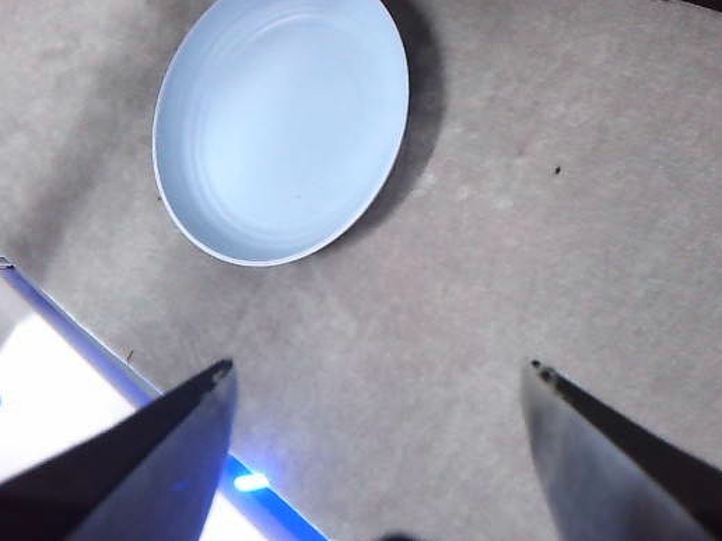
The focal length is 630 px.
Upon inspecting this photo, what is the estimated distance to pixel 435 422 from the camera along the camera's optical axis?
0.362 meters

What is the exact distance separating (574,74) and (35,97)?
1.510 feet

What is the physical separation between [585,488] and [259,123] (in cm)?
38.3

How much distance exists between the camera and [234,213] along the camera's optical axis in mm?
443

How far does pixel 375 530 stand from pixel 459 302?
142 millimetres

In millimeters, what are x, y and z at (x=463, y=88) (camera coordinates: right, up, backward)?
(62, 110, -375)

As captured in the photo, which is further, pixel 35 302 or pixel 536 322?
pixel 35 302

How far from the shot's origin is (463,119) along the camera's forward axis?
373 millimetres

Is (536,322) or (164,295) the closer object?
(536,322)

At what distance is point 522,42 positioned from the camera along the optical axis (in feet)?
1.180

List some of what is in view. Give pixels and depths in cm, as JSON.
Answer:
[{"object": "blue plate", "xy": [281, 111], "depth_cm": 43.4}]

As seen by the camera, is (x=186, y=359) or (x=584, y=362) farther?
(x=186, y=359)

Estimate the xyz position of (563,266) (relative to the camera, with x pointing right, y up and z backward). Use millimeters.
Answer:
(109, 2, -336)

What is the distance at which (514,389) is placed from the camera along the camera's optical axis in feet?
1.123

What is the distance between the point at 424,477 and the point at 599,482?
10.91 inches

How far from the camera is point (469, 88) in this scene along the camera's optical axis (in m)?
0.373

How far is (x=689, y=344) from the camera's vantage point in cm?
30.4

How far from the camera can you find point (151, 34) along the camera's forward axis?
50.7 centimetres
